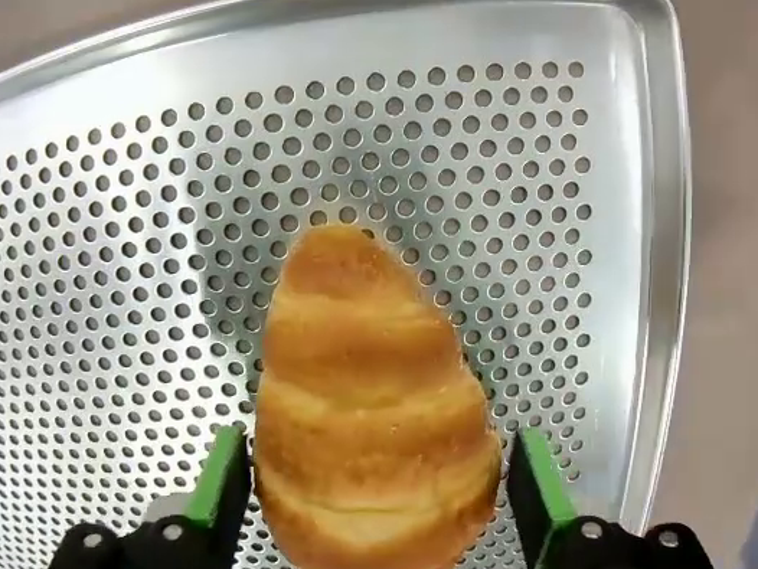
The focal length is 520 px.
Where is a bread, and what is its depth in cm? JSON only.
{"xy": [379, 445], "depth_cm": 10.9}
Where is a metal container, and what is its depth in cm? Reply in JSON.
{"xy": [120, 190], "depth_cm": 13.6}
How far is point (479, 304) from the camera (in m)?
0.153
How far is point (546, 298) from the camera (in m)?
0.153
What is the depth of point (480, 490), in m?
0.121
